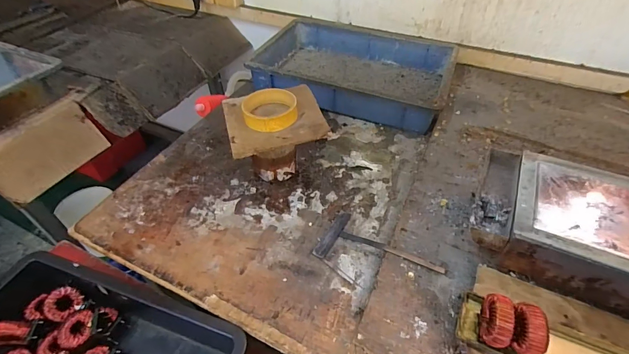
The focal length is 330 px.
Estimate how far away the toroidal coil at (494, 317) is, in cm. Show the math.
Edges: (498, 293), (495, 348)
Real span: about 6.1 cm
Span in the image = sqrt((498 - 495)^2 + (348 - 293)^2) = 55 px
Distance = focal length * real span / span in the image = 330 * 6.1 / 55 = 36.6 cm
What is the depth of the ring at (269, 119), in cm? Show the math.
Edges: (241, 109), (297, 109)
Real span: about 9.1 cm
Span in the image = 297 - 241 = 56 px
Distance = focal length * real span / span in the image = 330 * 9.1 / 56 = 53.6 cm
